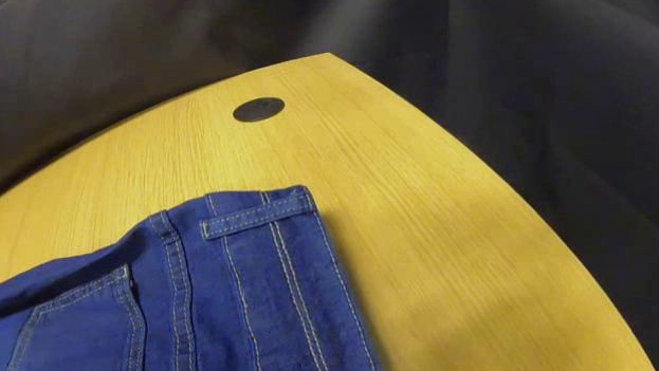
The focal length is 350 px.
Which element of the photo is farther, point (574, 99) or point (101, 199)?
point (574, 99)

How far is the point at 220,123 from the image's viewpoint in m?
0.376

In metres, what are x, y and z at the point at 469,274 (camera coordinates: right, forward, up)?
(0.084, 0.185, -0.057)

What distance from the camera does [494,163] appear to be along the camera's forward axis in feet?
2.149

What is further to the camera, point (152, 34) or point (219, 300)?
point (152, 34)

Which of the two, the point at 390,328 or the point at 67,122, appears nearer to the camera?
the point at 390,328

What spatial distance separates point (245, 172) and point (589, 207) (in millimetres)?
558

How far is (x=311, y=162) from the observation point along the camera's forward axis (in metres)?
0.291

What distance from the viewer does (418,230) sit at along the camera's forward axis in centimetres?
21.6

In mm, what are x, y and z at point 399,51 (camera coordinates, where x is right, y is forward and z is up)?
(126, 590, 295)

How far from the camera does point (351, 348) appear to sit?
136 mm

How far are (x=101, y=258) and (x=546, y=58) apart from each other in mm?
644

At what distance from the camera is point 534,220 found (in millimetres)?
218

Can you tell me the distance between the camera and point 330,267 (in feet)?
0.539

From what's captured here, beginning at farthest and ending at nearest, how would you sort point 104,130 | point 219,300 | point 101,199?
1. point 104,130
2. point 101,199
3. point 219,300

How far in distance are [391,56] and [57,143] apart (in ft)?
1.905

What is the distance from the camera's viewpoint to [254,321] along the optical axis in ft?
0.468

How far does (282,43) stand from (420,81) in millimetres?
294

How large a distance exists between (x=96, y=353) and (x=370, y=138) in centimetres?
28.5

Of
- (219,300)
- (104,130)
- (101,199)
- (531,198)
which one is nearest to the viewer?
(219,300)

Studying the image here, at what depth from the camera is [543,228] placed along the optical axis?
0.210 m

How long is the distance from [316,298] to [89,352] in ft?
0.450

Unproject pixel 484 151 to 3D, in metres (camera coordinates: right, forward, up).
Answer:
(0.322, 0.667, 0.095)
